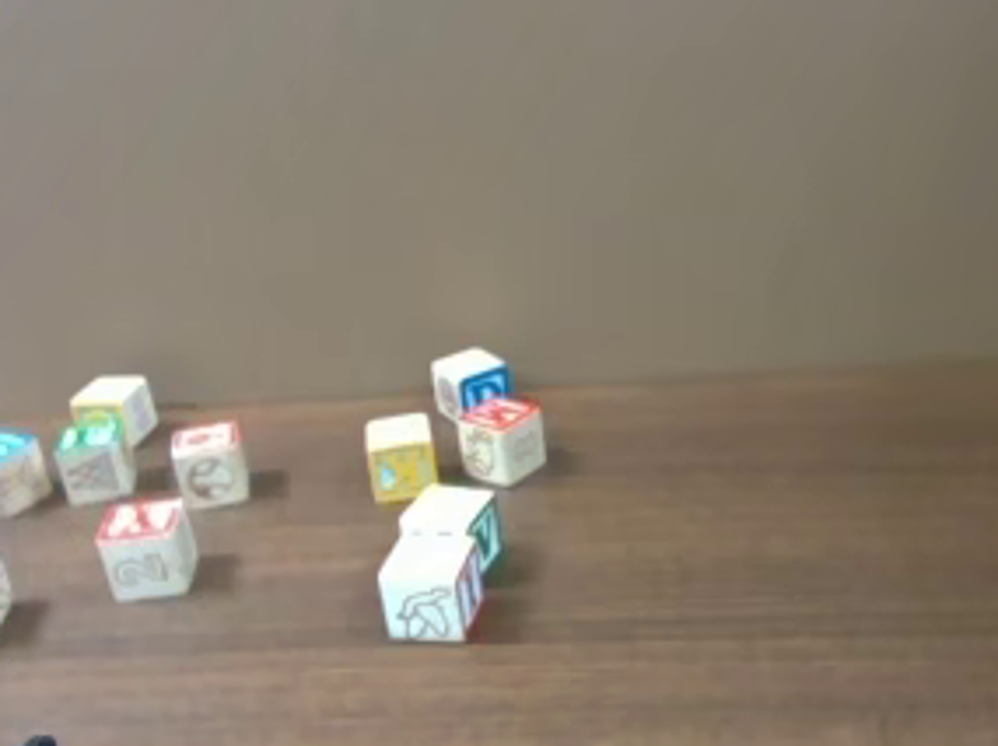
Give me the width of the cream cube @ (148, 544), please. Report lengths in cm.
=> 3.7cm
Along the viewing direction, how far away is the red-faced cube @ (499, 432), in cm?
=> 52.8cm
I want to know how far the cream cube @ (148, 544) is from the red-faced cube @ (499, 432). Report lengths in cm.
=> 15.8cm
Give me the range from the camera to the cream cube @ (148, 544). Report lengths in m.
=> 0.463m
